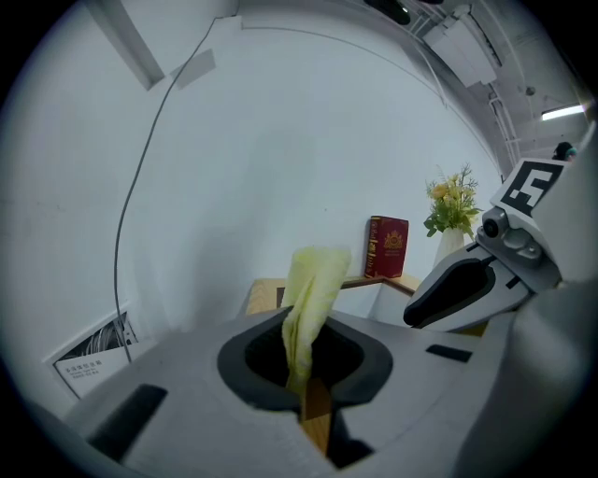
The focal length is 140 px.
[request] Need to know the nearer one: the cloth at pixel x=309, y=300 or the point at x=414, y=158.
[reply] The cloth at pixel x=309, y=300
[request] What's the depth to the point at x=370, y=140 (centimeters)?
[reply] 46.4 cm
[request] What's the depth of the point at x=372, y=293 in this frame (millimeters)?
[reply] 228 mm
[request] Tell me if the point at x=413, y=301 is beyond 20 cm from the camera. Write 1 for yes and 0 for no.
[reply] 0
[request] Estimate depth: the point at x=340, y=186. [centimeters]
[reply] 45.4 cm
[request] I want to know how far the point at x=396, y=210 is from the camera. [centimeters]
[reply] 50.4 cm
